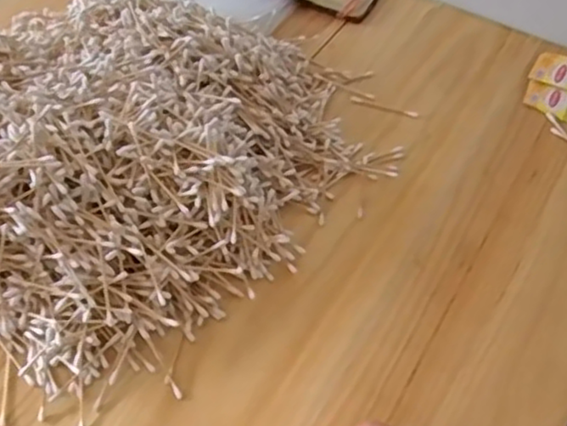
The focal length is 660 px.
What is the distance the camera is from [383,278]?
577 mm

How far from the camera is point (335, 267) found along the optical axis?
583 mm

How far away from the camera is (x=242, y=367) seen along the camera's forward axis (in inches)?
20.85

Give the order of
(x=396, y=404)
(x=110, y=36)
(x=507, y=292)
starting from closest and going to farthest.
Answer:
1. (x=396, y=404)
2. (x=507, y=292)
3. (x=110, y=36)

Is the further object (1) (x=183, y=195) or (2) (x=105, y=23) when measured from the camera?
(2) (x=105, y=23)

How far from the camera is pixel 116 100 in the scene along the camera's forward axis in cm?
57.6

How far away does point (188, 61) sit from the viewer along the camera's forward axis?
623mm

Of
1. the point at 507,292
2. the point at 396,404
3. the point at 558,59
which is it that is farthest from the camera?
the point at 558,59

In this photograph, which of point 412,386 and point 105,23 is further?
point 105,23

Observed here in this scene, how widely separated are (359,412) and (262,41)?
0.39 meters

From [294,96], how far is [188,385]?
12.07 inches

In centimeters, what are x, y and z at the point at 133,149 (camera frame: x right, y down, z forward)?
(-12.5, -5.3, 54.8)

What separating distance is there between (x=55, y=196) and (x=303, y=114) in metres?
0.26

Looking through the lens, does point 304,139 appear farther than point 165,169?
Yes

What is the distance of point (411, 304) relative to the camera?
561 mm

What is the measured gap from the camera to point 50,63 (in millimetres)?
639

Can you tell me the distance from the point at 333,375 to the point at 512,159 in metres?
0.29

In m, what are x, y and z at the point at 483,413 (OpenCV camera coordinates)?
(0.154, 0.154, 0.505)

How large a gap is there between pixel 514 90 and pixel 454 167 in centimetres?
12.2

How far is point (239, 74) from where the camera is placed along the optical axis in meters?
0.64

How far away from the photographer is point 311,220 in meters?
0.61

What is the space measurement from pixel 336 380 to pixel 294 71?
12.69 inches

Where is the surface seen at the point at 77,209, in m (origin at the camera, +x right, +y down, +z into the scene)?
(-0.167, -0.003, 0.531)
